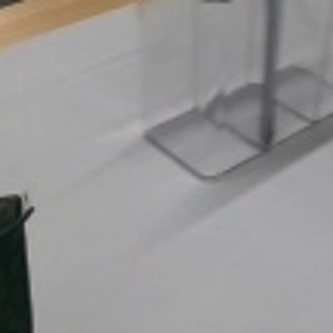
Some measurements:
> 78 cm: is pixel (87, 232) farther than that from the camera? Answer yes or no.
no
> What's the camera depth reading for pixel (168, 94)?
Somewhere near 34.6 cm.
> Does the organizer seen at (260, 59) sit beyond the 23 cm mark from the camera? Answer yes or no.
yes
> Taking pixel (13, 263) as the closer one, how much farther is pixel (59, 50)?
Something like 37.2 cm.
